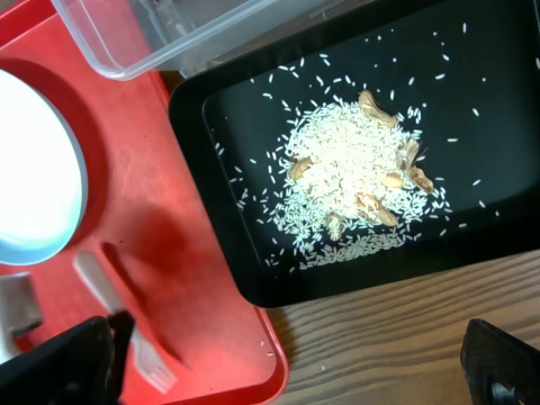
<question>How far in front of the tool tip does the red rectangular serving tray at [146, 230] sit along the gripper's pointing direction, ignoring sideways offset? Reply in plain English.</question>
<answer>Something like 22.3 cm.</answer>
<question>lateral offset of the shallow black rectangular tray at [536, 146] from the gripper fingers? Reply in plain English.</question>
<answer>That's 17.8 cm to the right.</answer>
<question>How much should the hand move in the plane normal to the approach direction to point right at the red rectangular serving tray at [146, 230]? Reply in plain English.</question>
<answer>In gripper coordinates, pointing the fingers straight at the red rectangular serving tray at [146, 230] calls for a shift of 13.1 cm to the left and 9.2 cm down.</answer>
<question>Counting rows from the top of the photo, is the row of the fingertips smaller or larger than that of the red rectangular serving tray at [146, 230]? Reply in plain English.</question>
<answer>The row number is larger for the fingertips.</answer>
